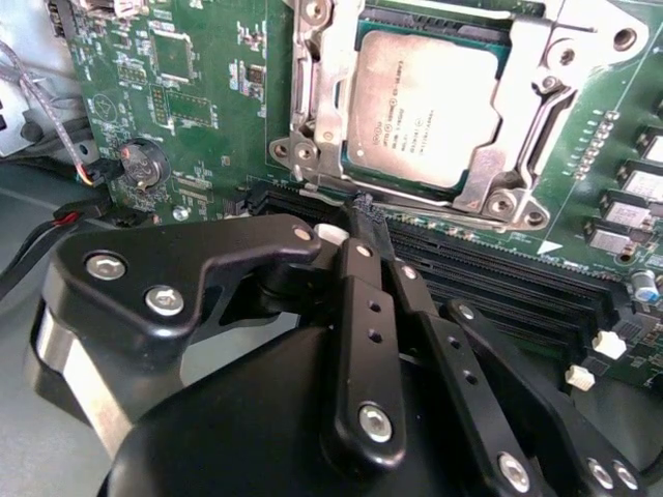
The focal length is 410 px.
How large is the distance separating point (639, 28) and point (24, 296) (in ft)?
0.761

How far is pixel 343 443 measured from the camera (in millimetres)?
60

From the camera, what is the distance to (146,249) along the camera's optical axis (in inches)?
3.22

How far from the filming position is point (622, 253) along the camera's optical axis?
134 mm

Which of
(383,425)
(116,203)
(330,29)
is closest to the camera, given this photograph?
(383,425)

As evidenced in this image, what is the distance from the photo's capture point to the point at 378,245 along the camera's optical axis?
0.428ft

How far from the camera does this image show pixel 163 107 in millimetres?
166

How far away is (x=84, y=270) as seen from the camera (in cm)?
7.0

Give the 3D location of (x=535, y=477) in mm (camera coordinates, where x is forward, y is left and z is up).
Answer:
(66, -34, -38)

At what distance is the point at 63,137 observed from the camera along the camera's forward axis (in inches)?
6.56

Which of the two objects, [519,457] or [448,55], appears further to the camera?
[448,55]

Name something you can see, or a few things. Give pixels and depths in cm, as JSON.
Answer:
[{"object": "cpu", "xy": [421, 105], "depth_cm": 12.2}]

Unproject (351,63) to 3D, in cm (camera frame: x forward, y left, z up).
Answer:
(12.3, -0.6, 5.5)

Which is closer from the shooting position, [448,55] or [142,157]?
[448,55]

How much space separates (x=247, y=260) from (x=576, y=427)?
0.268 feet

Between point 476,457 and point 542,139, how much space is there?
9.3 centimetres

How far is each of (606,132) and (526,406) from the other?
8.1cm

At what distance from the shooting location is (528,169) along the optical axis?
0.412 feet
